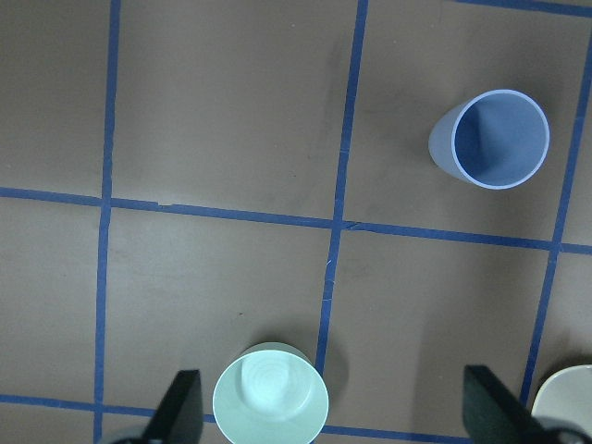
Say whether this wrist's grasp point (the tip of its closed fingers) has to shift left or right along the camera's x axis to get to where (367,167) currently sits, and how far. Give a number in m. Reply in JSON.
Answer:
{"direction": "right", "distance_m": 0.061}

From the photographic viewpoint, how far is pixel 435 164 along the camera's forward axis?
44.6 centimetres

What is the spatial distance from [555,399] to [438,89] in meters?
0.369

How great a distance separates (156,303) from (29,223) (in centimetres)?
15.9

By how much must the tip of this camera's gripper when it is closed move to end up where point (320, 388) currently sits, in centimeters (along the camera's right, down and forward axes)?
(1.2, 11.8, 29.1)

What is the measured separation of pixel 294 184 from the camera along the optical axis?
0.449 metres

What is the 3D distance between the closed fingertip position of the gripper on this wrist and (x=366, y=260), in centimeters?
30.9

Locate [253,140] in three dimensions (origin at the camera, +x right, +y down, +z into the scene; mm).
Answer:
(-45, -84, 442)

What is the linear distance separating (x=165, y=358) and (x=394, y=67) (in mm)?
396

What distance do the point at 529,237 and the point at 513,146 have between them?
0.126m

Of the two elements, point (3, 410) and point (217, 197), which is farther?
point (3, 410)

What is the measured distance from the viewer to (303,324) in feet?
1.556

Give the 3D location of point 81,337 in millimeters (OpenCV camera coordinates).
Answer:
(-240, 128, 477)

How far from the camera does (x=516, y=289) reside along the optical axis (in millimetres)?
468

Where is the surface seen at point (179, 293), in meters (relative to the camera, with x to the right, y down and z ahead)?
(-0.129, 0.078, 0.469)

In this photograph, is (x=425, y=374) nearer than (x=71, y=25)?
No

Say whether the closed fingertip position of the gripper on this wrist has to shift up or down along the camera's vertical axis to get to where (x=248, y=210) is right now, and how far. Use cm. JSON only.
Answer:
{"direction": "up", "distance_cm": 7.0}

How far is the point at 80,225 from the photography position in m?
0.457

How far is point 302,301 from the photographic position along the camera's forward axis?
47.0cm

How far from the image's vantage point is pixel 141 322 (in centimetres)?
47.4

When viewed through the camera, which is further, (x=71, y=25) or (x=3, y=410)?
(x=3, y=410)

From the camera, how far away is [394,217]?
45.5 centimetres

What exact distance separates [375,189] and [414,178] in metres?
0.043

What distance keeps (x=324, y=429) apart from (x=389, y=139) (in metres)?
0.335

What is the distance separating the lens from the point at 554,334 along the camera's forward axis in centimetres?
47.6
